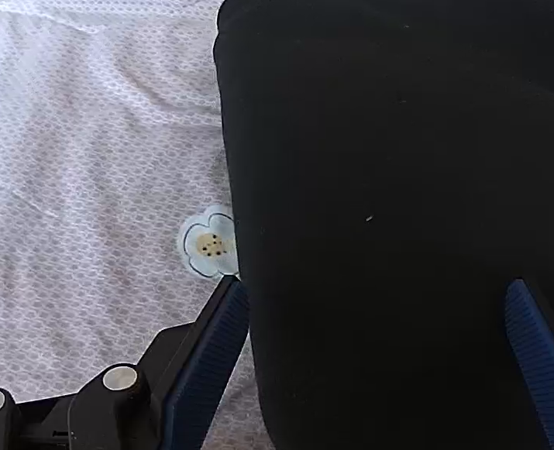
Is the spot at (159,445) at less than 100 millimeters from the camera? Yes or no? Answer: Yes
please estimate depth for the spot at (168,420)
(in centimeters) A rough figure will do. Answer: Around 8 centimeters
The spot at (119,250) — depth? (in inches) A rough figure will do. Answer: Around 8 inches
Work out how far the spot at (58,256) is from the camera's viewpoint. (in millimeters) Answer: Around 196 millimeters
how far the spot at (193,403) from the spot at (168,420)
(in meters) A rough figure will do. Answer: Around 0.01 meters
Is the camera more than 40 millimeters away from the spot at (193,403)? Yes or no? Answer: Yes
